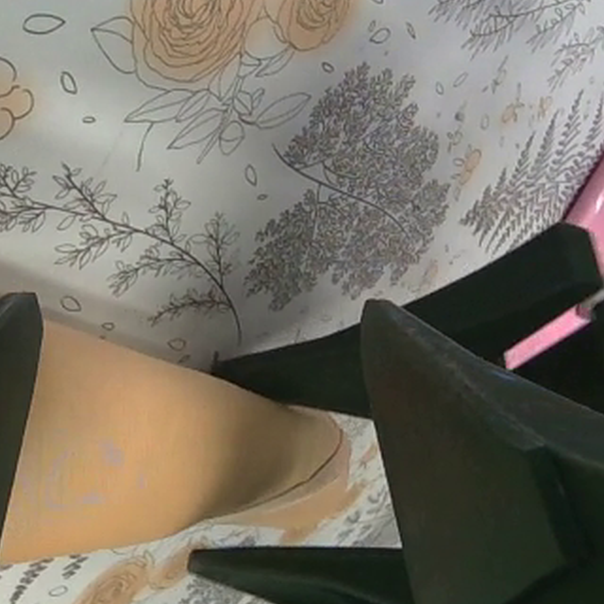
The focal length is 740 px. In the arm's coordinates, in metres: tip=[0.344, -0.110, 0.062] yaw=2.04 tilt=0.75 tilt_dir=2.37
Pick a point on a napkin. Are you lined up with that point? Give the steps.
Napkin: at (125, 453)
Going straight down, the gripper lands at: (76, 214)
Gap right in the image ≈ -0.014 m (measured parallel to the ground, though from here the point appears right of the landing spot)
Gap up in the image ≈ -0.045 m
Image right, in the arm's axes = (cos(yaw), sin(yaw)) = (cos(2.04), sin(2.04)) = (-0.452, 0.892)
Image up, in the arm's axes = (-sin(yaw), cos(yaw)) = (-0.892, -0.452)
Move = gap right × image right + gap up × image up = -0.014 × (-0.452, 0.892) + (-0.045) × (-0.892, -0.452) = (0.046, 0.008) m
Goal = tip + move = (0.344, -0.110) + (0.046, 0.008) = (0.390, -0.102) m
Distance to move = √(0.046² + 0.008²) = 0.047 m
Lined up (within 0.02 m)? 0.047 ≥ 0.02, so no
